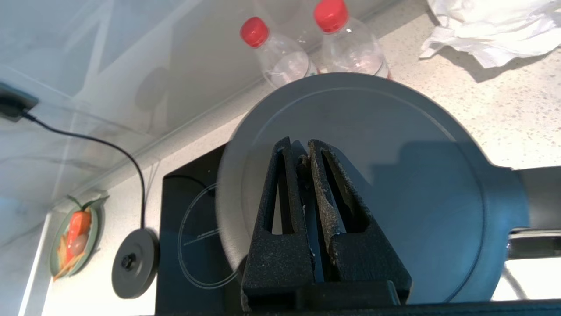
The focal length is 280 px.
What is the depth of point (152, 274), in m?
0.554
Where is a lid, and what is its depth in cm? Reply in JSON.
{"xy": [254, 31], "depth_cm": 31.8}
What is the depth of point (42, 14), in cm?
37.9
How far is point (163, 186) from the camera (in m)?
0.639
